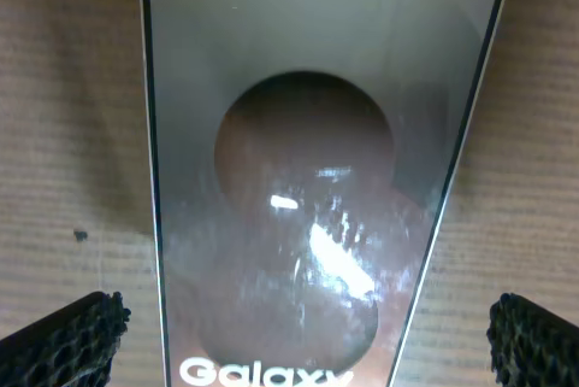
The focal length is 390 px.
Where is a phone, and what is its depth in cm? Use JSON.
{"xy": [317, 57], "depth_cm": 9.1}
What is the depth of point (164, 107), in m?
0.095
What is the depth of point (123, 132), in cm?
10.3
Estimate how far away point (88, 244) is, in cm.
11.6
